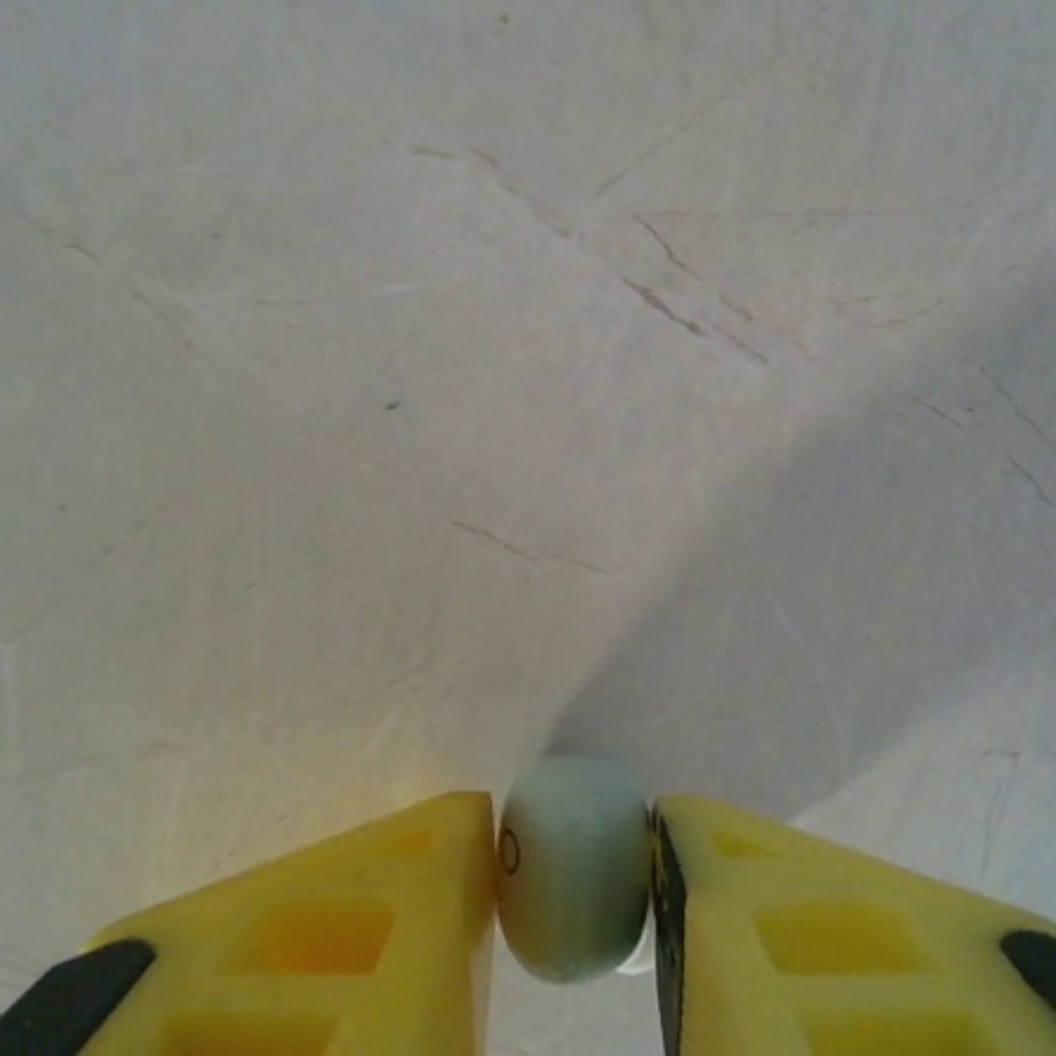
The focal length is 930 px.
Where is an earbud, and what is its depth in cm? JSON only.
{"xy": [571, 863], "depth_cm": 8.6}
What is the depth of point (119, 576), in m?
0.08
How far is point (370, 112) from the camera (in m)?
0.07
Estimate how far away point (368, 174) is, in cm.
7.5
